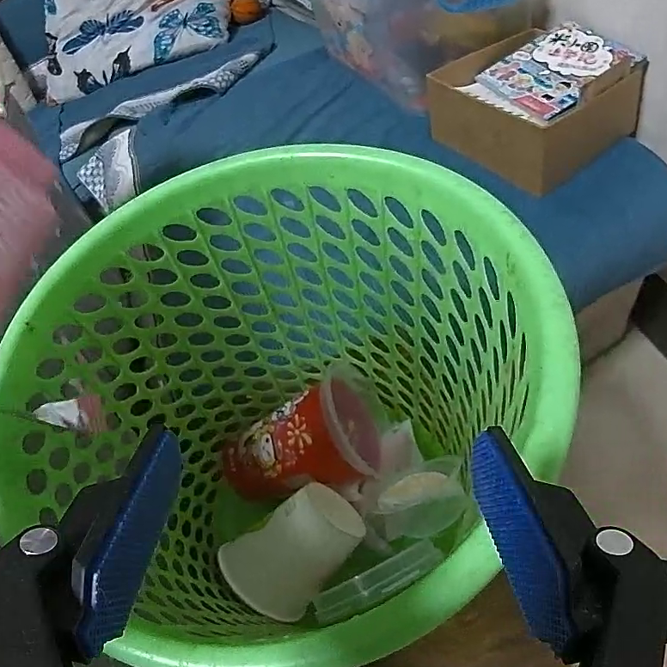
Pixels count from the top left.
Query: How long is the red printed cup at [322, 436] from one end to the other? No need to be exact. Say it as you would aloud.
Result: twelve centimetres
Query: To pick up the red printed cup at [322, 436], how wide is it across? No need to be exact. Say it as you would aloud.
Result: seven centimetres
Query: I want to know how far the cardboard box at [528, 153] is from the camera. No need to be exact. Say it as you would aloud.
Result: sixty-one centimetres
